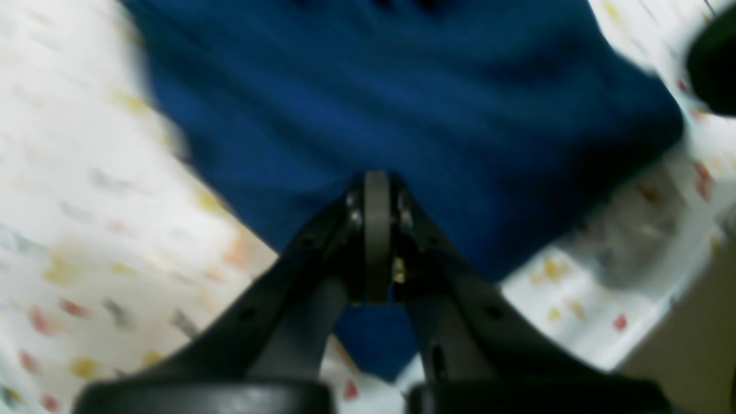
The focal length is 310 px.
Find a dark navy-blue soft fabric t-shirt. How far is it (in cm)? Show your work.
Position in the image: (476, 95)
Edge pixels: (188, 141), (675, 141)
Size in the image = 675 - 188 = 487 px
Actual size: about 27.5 cm
Depth = focal length * actual size / size in the image = 310 * 27.5 / 487 = 17.5 cm
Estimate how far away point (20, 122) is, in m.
0.158
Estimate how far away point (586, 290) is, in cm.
18.2
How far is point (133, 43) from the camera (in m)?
0.163
